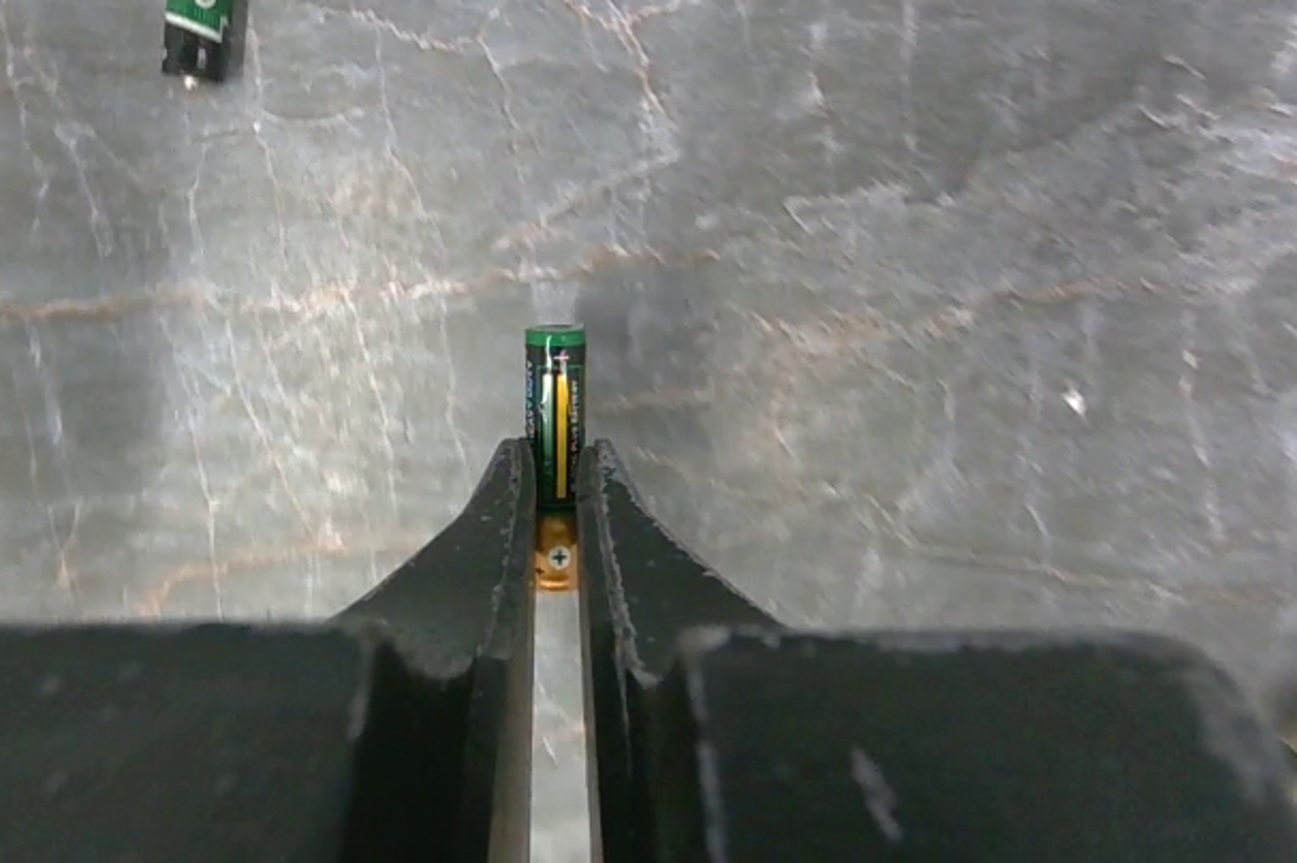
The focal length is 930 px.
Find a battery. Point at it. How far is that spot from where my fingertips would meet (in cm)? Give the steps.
Where the fingertips would meet: at (560, 457), depth: about 15.0 cm
Battery: at (552, 340), depth: about 14.3 cm
Forward = object depth - fingertip depth = 14.3 - 15.0 = -0.7 cm
Right of the fingertips: about -0.1 cm
Down from the fingertips: about -1.9 cm
Distance = sqrt(forward^2 + right^2 + down^2) = sqrt((-0.7)^2 + (-0.1)^2 + (-1.9)^2) = 2.0 cm
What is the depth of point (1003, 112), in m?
0.155
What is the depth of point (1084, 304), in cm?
15.9
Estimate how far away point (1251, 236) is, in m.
0.156
